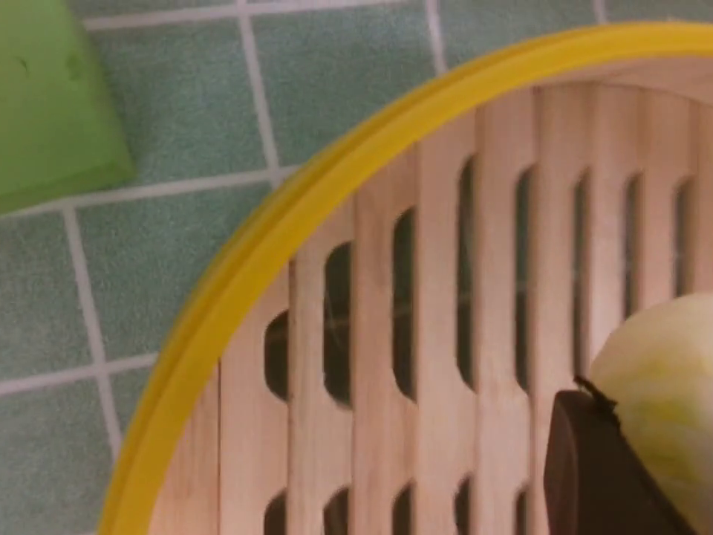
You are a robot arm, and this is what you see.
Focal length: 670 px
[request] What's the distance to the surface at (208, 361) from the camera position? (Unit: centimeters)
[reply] 10.1 centimetres
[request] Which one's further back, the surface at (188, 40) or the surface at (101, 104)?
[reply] the surface at (188, 40)
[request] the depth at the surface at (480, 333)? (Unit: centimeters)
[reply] 15.1 centimetres
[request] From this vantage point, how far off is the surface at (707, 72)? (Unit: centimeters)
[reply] 14.0 centimetres
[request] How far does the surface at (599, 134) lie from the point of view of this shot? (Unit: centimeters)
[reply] 15.5 centimetres
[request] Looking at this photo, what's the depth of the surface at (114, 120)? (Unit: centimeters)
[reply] 14.9 centimetres
